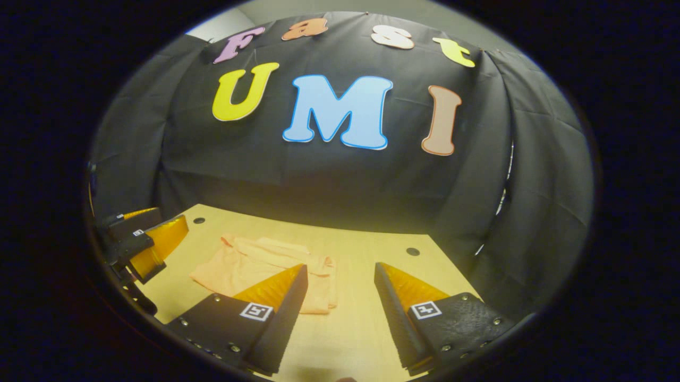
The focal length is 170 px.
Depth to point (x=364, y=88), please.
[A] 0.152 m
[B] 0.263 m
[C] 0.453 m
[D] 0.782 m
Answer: [C] 0.453 m
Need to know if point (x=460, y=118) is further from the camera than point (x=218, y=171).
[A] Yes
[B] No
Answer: [B] No
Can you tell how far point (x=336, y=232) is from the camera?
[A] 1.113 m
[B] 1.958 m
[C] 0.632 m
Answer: [C] 0.632 m
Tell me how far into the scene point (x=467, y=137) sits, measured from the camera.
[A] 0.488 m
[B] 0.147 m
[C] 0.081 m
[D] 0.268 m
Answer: [A] 0.488 m
